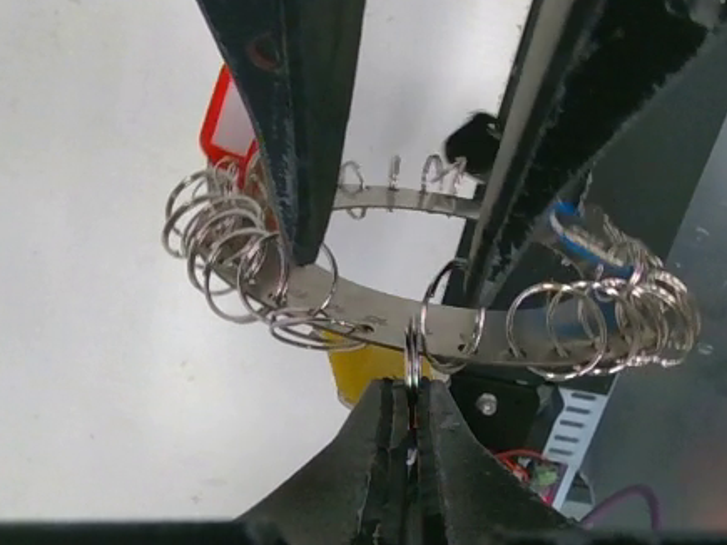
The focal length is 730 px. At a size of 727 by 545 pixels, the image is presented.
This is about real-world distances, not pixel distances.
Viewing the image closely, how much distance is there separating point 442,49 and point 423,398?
11.69 inches

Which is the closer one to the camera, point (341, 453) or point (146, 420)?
point (341, 453)

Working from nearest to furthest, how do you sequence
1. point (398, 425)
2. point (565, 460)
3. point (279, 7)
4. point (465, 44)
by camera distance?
point (279, 7)
point (398, 425)
point (465, 44)
point (565, 460)

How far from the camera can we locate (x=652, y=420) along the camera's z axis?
474mm

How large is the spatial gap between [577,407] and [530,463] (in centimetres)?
5.3

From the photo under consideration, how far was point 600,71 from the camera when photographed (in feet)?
0.264

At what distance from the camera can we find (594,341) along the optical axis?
159 millimetres

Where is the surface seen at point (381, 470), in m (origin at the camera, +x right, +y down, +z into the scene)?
(0.003, 0.026, 0.095)

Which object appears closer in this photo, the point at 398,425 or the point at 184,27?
the point at 398,425

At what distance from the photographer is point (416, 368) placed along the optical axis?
0.147 metres

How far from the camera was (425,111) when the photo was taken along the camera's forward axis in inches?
15.66

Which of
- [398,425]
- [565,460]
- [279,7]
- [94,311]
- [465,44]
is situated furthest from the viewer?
[565,460]

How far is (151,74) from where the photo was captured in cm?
39.4

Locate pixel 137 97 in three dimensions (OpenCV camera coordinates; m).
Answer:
(-0.118, -0.092, 0.398)

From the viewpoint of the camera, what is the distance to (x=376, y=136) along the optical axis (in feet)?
1.321

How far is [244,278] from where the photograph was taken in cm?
15.7

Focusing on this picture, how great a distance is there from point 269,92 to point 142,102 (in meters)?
0.322

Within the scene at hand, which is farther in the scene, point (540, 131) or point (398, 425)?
point (398, 425)

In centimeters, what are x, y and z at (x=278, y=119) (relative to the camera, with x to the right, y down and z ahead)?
(-1.2, -2.2, 10.6)

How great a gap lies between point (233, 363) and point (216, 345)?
1.6 centimetres

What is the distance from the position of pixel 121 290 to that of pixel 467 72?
0.235m

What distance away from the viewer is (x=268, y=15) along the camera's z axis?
89 millimetres

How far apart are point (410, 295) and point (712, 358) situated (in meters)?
0.205
